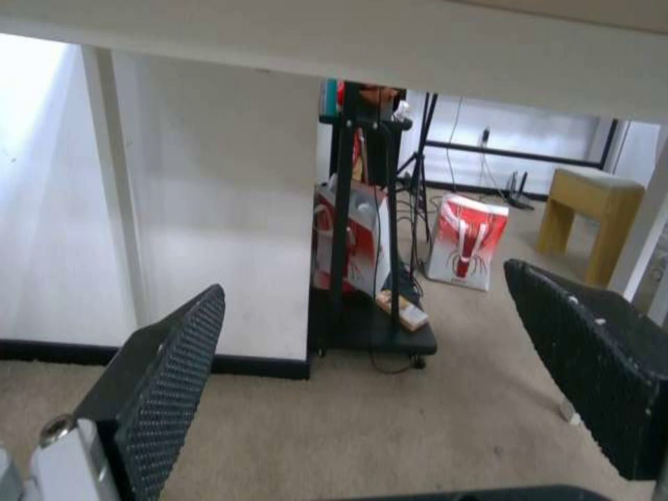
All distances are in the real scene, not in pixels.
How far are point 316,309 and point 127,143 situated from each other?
2.136 feet

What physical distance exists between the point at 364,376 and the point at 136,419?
3.332ft

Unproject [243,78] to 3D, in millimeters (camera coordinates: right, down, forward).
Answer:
(-209, -298, 750)

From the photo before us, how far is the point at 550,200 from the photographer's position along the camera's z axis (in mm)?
1993

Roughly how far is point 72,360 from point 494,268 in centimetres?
181.4

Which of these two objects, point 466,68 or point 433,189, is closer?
point 466,68

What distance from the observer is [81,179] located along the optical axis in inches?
31.81

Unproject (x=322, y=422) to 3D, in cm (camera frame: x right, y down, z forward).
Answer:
(-3.9, 32.8, 89.3)

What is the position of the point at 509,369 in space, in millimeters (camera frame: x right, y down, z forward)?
(586, 289, 1154)

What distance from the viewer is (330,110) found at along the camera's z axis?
0.948 meters

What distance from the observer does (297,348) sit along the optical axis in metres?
0.981

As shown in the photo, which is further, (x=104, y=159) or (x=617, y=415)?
(x=104, y=159)

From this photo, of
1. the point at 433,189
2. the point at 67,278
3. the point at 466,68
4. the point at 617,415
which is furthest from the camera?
the point at 433,189

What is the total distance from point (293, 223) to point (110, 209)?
1.377 ft

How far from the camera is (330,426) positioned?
0.889m

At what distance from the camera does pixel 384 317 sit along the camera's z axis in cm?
116.8

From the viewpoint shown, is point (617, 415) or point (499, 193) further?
point (499, 193)

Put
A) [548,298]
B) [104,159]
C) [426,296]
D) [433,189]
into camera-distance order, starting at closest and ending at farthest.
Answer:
[548,298], [104,159], [426,296], [433,189]

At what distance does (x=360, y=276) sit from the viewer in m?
1.173

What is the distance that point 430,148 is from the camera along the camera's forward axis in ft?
9.480

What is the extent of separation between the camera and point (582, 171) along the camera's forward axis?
189.0cm

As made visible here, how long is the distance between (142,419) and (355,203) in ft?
3.307

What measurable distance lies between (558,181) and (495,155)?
3.276 feet
